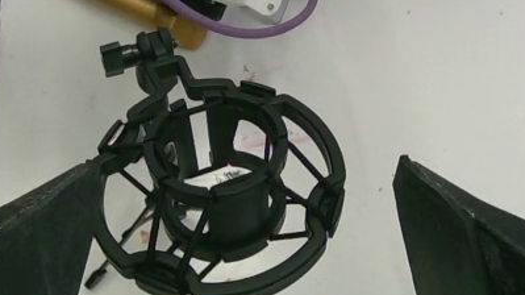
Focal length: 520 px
The side-to-side move that centers the gripper on the shock mount seen at (240, 224) is 0.4 centimeters to the left.
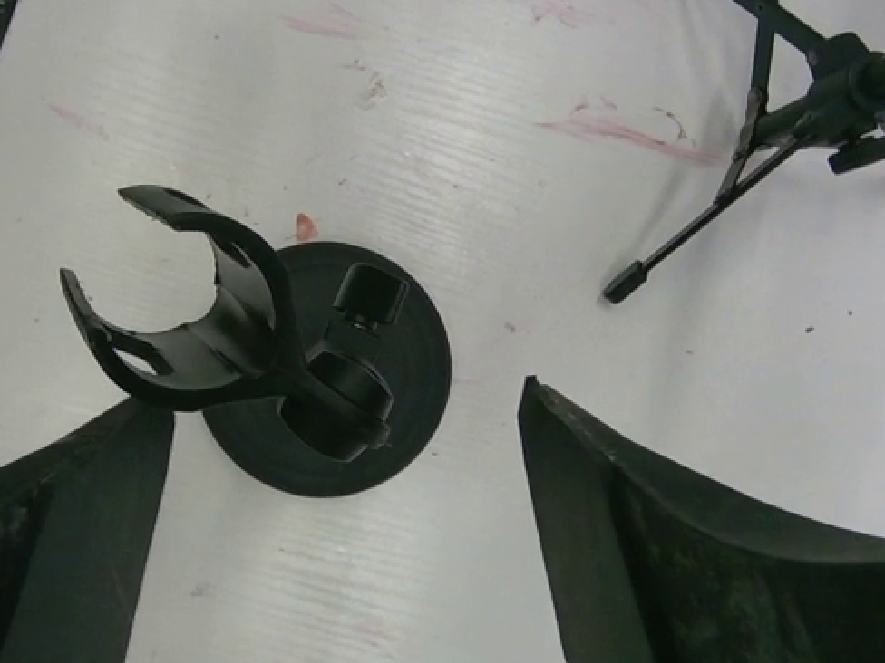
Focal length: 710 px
The side-to-side move that centers the gripper on the tripod stand seen at (807, 109) is 18.3 centimeters to the right.
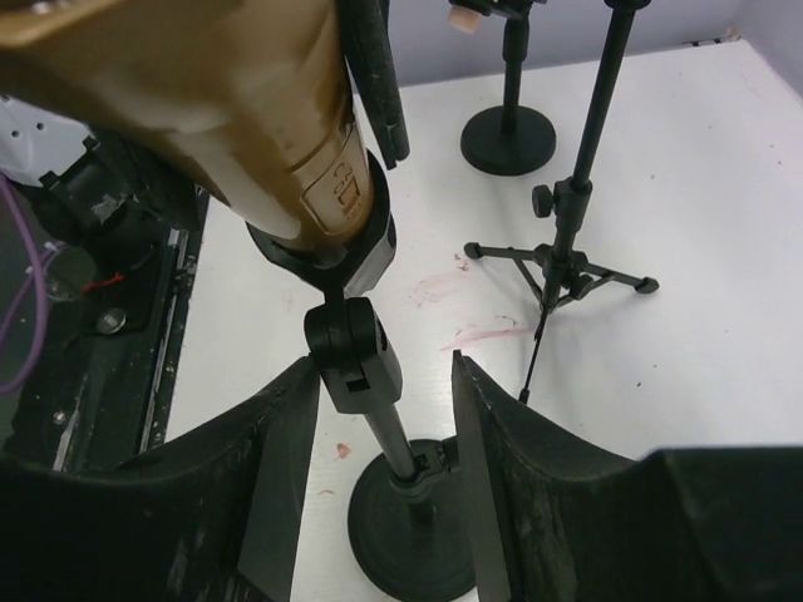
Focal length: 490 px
The side-to-side move that centers the gripper on the tripod stand seen at (565, 251) is 12.8 centimeters to the right.
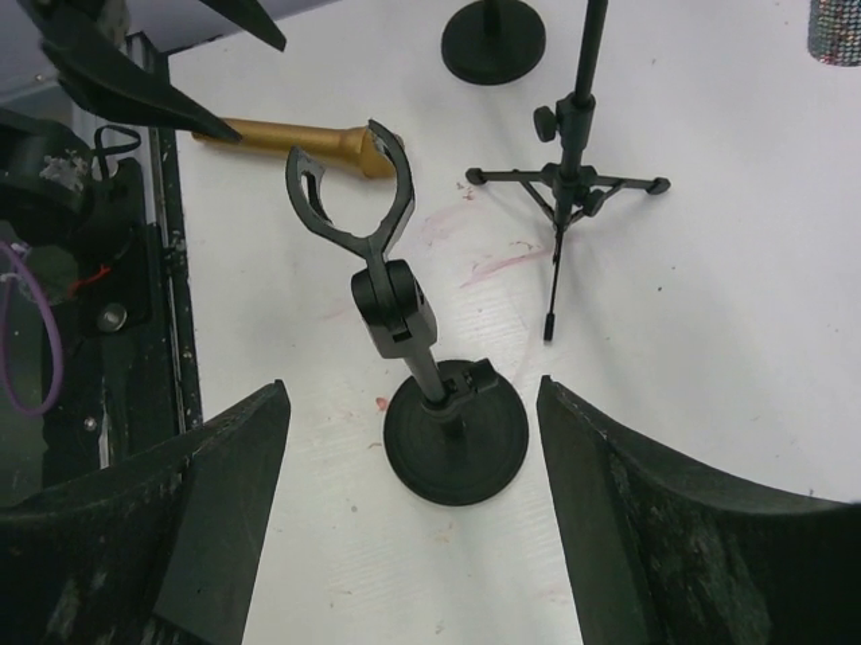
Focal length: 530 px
The side-to-side move that centers the gripper on the clip stand seen at (455, 430) is 2.3 centimeters to the right.
